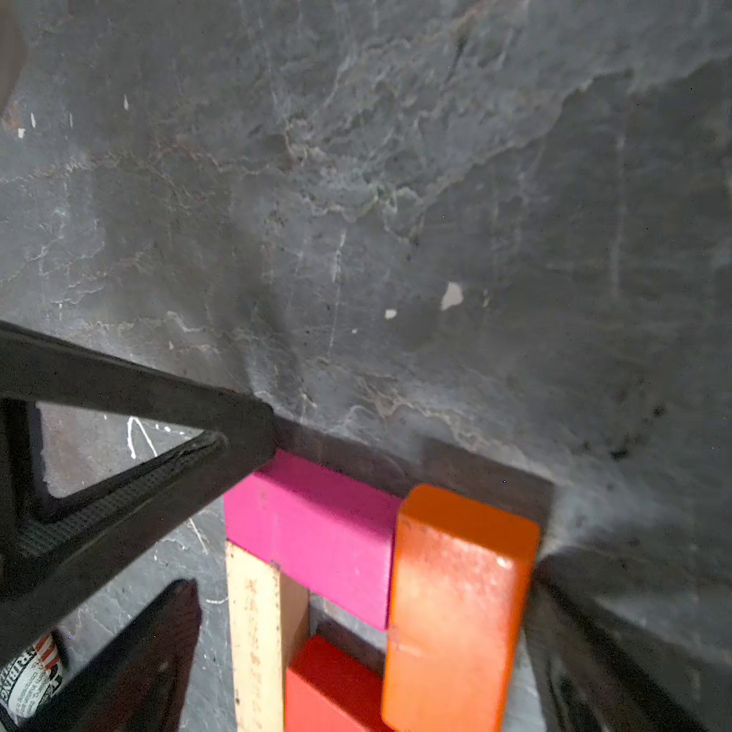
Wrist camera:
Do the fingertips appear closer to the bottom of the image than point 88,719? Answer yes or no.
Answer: no
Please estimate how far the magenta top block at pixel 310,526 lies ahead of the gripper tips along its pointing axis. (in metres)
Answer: 0.017 m
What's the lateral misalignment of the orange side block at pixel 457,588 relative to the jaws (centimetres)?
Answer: right by 1.9 cm
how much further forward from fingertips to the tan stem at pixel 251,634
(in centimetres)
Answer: 2.2 cm
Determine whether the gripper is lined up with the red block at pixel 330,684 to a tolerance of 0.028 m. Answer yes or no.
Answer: no
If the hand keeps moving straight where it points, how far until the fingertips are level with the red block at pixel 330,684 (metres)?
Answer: 0.009 m
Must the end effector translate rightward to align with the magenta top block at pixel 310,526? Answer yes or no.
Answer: no
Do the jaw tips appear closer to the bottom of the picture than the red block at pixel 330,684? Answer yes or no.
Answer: no
